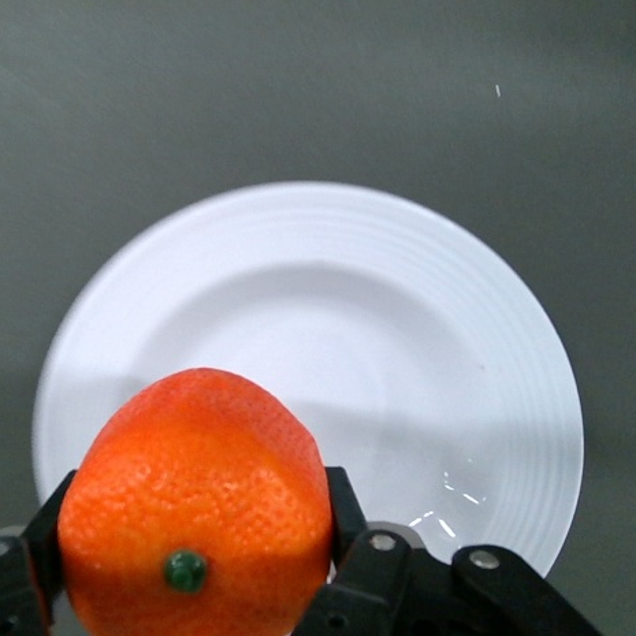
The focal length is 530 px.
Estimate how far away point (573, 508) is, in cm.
21.7
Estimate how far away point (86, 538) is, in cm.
11.7
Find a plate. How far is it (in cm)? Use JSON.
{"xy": [375, 322], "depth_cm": 22.7}
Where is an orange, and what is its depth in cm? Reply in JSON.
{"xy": [197, 499], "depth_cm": 11.6}
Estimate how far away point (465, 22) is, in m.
0.219
